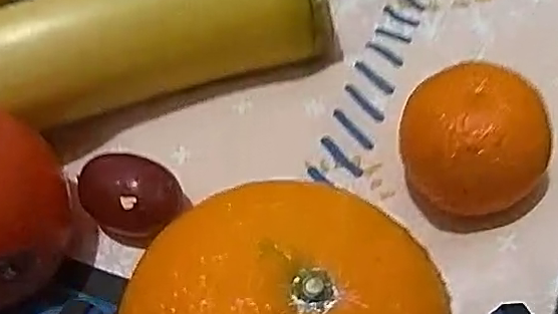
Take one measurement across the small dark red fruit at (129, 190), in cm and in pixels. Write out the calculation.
Physical span ~ 2.1 cm
Edge pixels: (96, 222), (159, 164)
Apparent span = sqrt((159 - 96)**2 + (222 - 164)**2) = 86 px
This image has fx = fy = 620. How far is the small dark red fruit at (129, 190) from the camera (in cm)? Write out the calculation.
Distance = focal length * physical span / apparent span = 620 * 2.1 / 86 = 15.1 cm
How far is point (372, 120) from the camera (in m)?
0.168
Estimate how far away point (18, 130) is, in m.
0.136
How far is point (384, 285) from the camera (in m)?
0.101
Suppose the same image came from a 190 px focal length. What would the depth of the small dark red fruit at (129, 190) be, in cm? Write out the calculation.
Distance = focal length * physical span / apparent span = 190 * 2.1 / 86 = 4.6 cm
